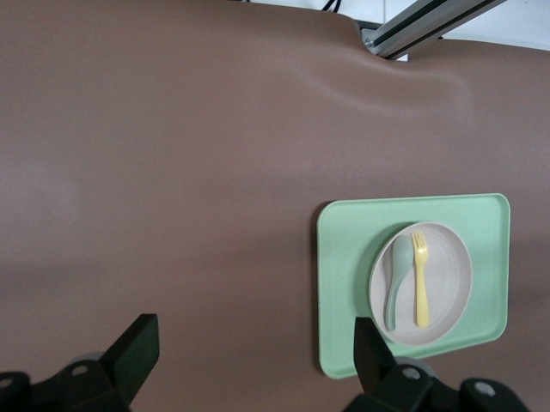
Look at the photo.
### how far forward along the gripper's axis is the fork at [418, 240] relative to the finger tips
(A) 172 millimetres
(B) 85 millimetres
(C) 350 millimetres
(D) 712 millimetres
C

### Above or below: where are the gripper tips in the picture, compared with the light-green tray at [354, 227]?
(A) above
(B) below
B

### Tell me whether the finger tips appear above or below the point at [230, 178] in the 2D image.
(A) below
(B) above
A

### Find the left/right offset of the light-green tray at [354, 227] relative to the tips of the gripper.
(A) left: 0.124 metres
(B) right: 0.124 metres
B

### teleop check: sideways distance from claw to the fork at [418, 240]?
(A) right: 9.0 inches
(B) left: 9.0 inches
A

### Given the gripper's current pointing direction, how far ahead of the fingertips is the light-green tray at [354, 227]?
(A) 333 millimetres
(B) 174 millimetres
A

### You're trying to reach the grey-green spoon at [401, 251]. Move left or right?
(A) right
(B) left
A

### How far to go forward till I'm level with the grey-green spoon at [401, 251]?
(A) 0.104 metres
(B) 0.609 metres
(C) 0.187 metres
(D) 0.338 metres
D

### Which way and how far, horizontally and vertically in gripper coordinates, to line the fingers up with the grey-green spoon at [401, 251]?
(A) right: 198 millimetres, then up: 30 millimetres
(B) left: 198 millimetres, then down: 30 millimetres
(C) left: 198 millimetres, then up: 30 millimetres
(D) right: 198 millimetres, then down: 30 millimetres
D

